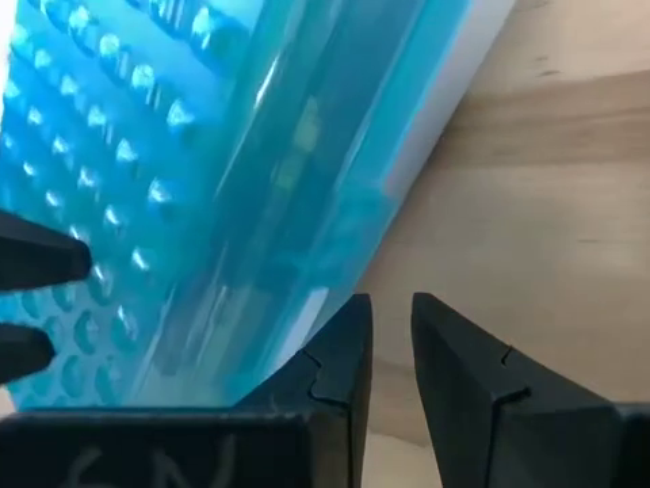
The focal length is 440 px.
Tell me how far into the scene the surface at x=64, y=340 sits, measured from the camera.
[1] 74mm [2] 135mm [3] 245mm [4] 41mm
[2]
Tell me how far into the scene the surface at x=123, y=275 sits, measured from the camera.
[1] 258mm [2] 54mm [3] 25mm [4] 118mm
[4]
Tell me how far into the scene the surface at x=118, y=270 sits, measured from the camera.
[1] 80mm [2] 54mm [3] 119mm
[3]
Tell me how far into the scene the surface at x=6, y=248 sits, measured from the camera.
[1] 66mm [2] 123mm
[2]
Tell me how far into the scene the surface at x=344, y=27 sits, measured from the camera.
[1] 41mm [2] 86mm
[2]
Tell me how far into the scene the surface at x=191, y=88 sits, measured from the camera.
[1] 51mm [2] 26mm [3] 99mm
[3]
